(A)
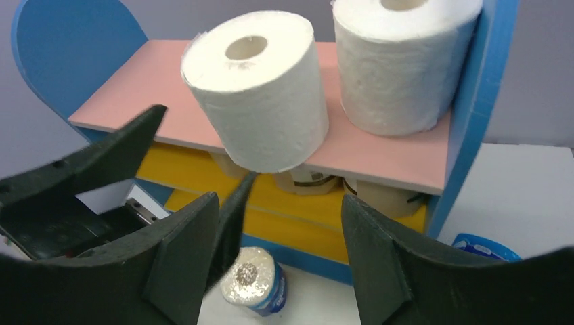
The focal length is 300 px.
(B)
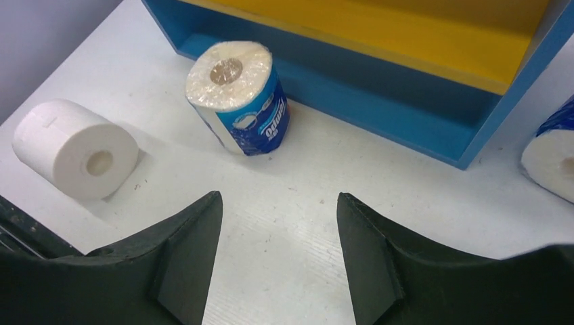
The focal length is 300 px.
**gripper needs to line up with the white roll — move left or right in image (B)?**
left

